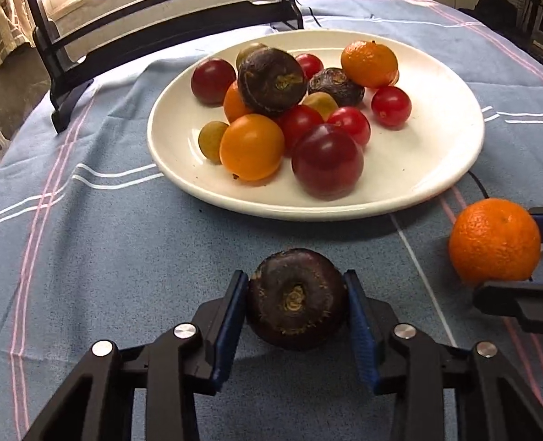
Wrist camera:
Estimate the camera's range to the surface at (486, 49).
[A] 0.096 metres
[B] 0.203 metres
[C] 0.294 metres
[D] 0.140 metres
C
depth check: the surface at (197, 315) vs the surface at (100, 73), which is farther
[A] the surface at (100, 73)
[B] the surface at (197, 315)
A
Estimate depth: the surface at (325, 100).
[A] 0.765 metres
[B] 0.365 metres
[C] 0.175 metres
[D] 1.603 metres
C
distance from the surface at (67, 185) to the surface at (240, 209)?
[A] 0.086 metres
[B] 0.160 metres
B
Could you estimate how far the surface at (240, 209) is from the camera?
[A] 0.126 metres
[B] 0.064 metres
A
How far does the surface at (281, 300) lie from the point of view of this shot?
[A] 0.173 metres
[B] 0.287 metres
[C] 0.104 metres
C
